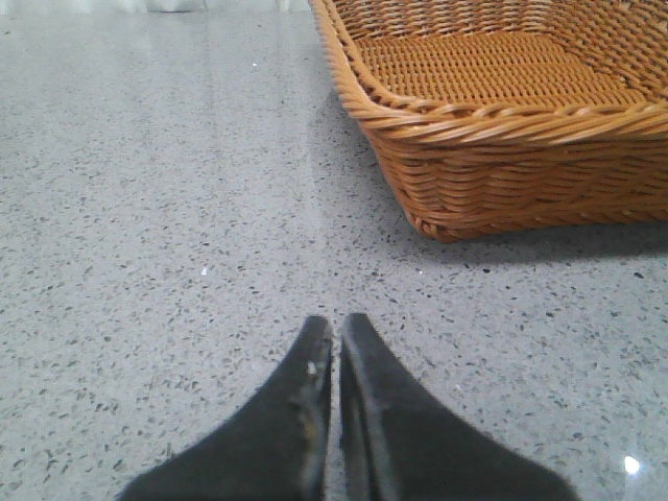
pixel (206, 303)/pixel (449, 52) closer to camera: pixel (206, 303)
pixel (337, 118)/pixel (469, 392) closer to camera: pixel (469, 392)
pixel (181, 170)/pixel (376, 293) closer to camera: pixel (376, 293)
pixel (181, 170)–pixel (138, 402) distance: 149 millimeters
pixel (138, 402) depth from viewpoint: 158 millimeters
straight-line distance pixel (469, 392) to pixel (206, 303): 99 millimeters
